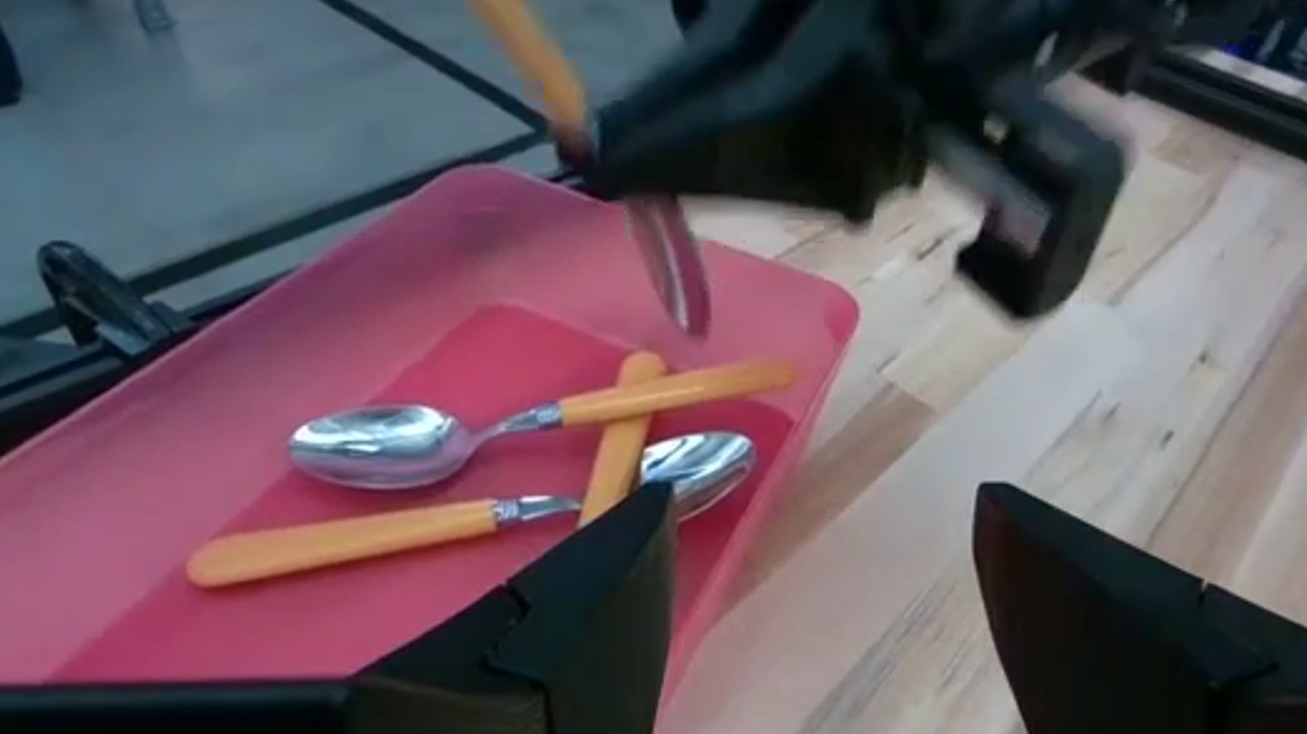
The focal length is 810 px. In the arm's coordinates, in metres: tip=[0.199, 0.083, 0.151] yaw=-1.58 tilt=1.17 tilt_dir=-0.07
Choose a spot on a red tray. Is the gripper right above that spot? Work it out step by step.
Red tray: at (474, 311)
Spot straight below the gripper: below the picture
Offset right in the picture ≈ -0.117 m
Offset up in the picture ≈ 0.229 m
Picture right, in the arm's axes = (cos(yaw), sin(yaw)) = (cos(-1.58), sin(-1.58)) = (-0.009, -1.000)
Picture up, in the arm's axes = (-sin(yaw), cos(yaw)) = (1.000, -0.009)
Move = offset right × picture right + offset up × picture up = -0.117 × (-0.009, -1.000) + 0.229 × (1.000, -0.009) = (0.230, 0.115) m
New position = tip + move = (0.199, 0.083) + (0.230, 0.115) = (0.429, 0.198) m
Length of the move = √(0.230² + 0.115²) = 0.257 m
Lined up (within 0.02 m)? 0.257 ≥ 0.02, so no
